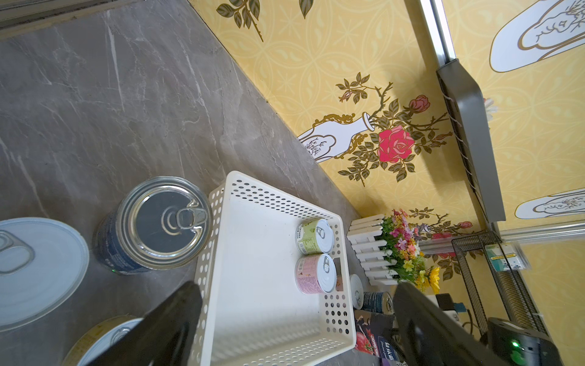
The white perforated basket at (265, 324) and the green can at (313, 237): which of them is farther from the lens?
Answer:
The green can
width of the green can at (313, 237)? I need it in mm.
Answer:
Roughly 92 millimeters
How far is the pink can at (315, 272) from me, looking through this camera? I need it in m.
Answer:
Roughly 0.431 meters
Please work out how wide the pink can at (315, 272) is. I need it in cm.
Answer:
Roughly 9.4 centimeters
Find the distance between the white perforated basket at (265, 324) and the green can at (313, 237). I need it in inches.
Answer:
Roughly 7.2 inches
